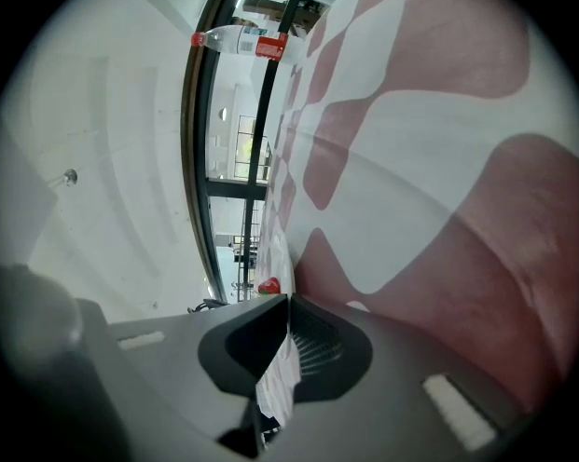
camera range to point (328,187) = 0.102 m.
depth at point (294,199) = 0.180 m.
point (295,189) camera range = 0.177 m.
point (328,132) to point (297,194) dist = 0.078 m.
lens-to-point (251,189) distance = 0.516 m.
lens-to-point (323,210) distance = 0.109 m.
